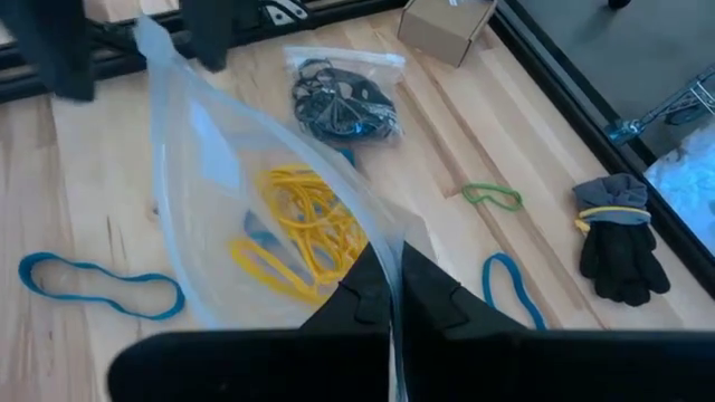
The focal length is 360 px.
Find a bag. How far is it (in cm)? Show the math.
Position in the image: (346, 79)
Endpoints: (292, 95), (391, 100)
Apparent size = sqrt((391 - 292)^2 + (100 - 95)^2) = 99 px
Real size ≈ 12.3 cm
Depth = focal length * real size / apparent size = 360 * 12.3 / 99 = 44.7 cm
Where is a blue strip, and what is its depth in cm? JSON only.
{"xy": [34, 258], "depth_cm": 35.7}
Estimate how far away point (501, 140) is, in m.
0.49
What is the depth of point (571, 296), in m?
0.40
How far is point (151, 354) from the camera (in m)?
0.03
